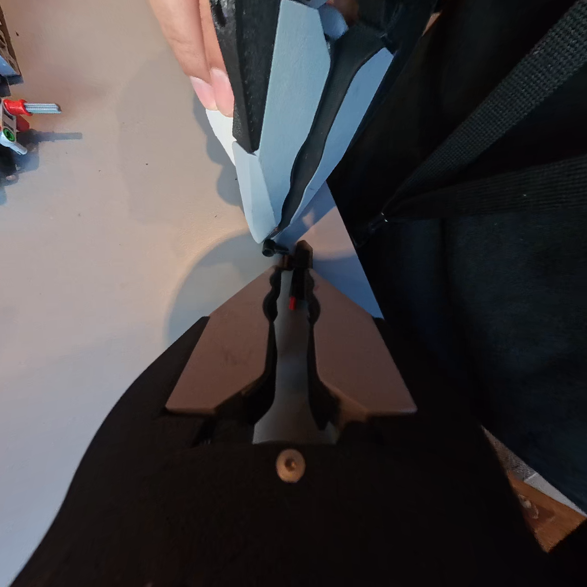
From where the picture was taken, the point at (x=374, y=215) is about 0.167 m away.
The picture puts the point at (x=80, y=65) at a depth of 0.159 m.
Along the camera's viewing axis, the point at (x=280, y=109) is 0.085 m out.
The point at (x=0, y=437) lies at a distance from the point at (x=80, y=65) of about 0.221 m.
